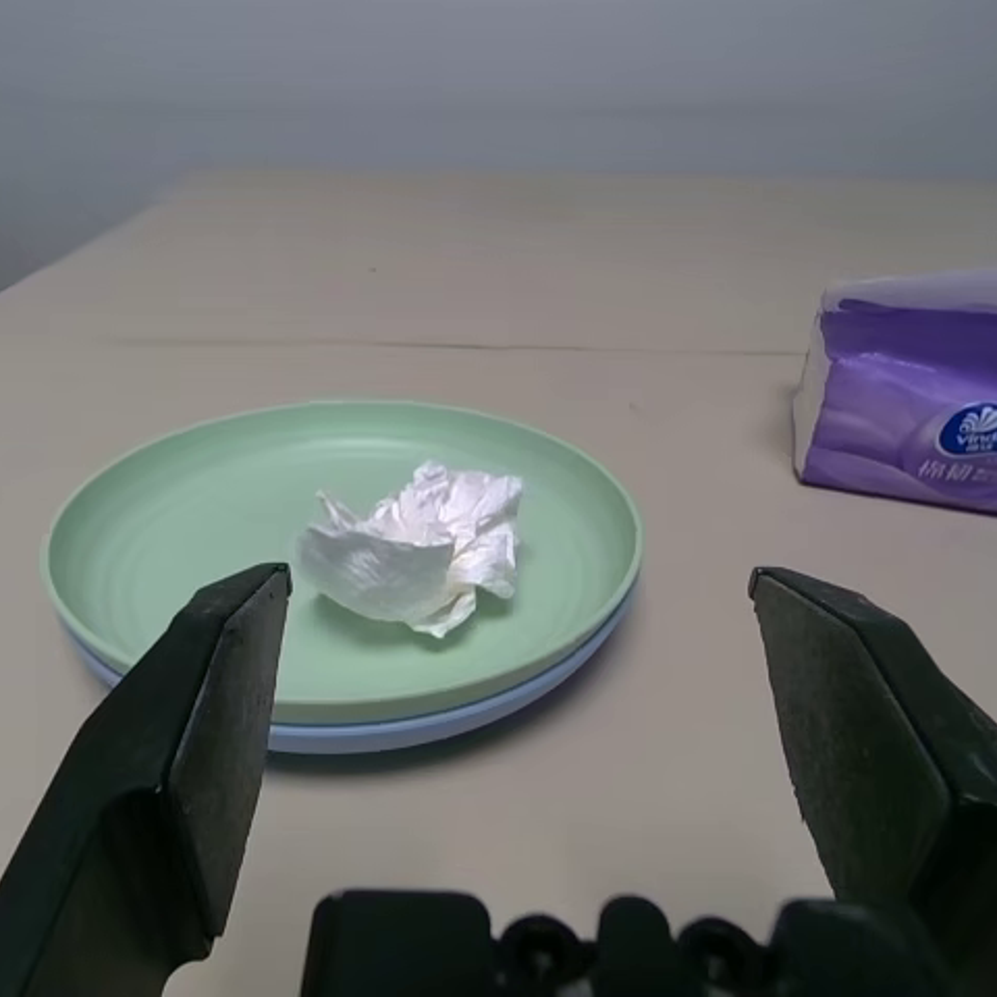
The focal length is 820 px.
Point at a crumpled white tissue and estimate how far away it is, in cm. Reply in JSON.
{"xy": [410, 547], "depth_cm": 22.4}
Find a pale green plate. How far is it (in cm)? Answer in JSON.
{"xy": [214, 522], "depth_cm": 29.7}
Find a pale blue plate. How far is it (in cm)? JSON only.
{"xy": [401, 725], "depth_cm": 20.3}
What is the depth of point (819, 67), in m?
1.184
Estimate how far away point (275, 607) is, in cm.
11.5
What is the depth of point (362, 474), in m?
0.328
